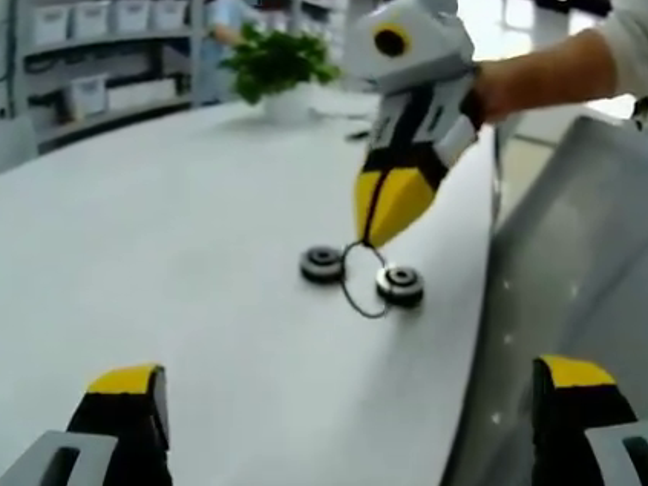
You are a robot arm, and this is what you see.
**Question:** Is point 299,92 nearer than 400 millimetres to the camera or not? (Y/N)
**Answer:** N

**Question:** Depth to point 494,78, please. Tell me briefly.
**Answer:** About 223 millimetres from the camera.

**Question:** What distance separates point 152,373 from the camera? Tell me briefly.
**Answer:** Roughly 93 millimetres from the viewpoint.

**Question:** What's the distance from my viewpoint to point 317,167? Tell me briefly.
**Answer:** That's 575 millimetres.

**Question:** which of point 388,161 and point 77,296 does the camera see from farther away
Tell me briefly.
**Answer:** I'd go with point 77,296.

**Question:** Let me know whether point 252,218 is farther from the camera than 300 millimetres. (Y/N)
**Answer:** Y

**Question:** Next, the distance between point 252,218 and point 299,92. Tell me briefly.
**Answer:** 634 millimetres or so.

